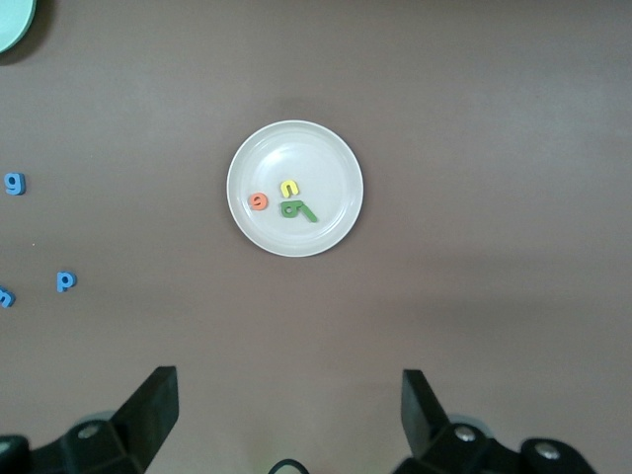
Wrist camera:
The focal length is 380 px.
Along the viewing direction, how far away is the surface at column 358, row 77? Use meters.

0.548

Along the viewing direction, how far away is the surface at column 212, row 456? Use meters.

0.667

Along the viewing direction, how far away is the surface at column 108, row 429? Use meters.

0.105

